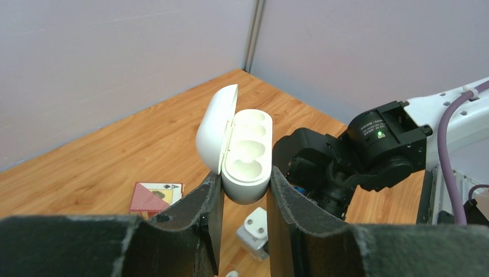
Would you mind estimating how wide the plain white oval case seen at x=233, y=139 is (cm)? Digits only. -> 3.8
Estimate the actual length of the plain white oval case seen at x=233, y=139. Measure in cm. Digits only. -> 6.2
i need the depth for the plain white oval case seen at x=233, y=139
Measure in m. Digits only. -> 0.127
